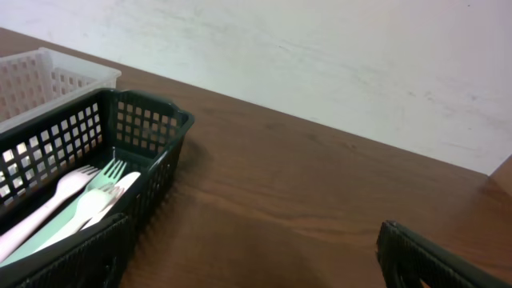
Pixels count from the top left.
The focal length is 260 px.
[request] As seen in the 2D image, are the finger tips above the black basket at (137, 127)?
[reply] no
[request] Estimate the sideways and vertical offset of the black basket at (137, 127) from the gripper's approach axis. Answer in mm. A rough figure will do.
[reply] 156 mm to the left, then 53 mm down
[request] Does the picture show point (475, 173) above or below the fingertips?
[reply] above
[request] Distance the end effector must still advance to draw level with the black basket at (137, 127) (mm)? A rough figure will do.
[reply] 247 mm
